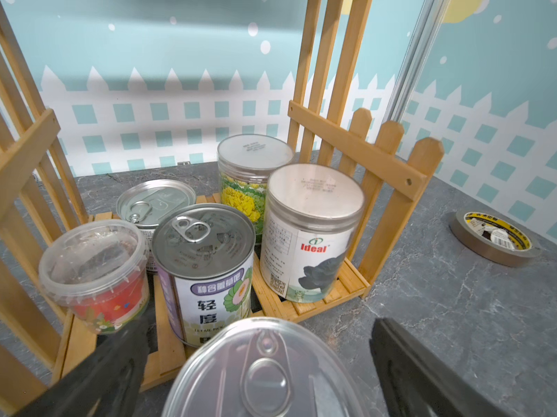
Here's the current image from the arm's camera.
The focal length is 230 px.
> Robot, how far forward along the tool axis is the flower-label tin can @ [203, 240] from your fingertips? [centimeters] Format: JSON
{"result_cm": 7.8}
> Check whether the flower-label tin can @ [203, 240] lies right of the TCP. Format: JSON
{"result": false}
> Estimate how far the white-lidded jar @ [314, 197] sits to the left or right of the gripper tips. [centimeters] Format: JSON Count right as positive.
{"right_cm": 4.7}
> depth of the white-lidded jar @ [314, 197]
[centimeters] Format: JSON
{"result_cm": 19.0}
